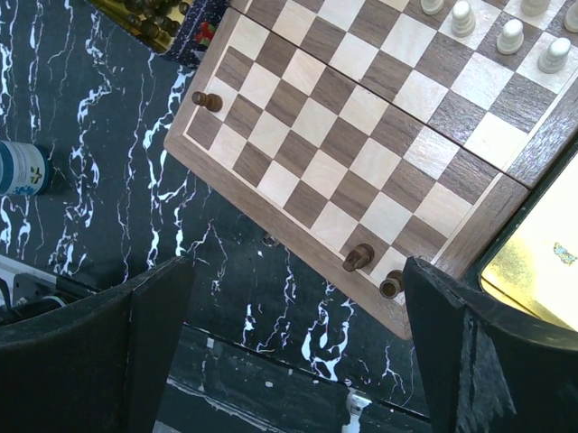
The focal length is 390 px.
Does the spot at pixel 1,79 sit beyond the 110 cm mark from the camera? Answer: No.
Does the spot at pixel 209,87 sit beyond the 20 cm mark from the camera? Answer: Yes.
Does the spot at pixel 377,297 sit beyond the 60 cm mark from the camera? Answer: No.
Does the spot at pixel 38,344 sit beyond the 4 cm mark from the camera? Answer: Yes.
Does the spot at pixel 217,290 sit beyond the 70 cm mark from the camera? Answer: No.
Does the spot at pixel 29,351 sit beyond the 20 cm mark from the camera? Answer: No.
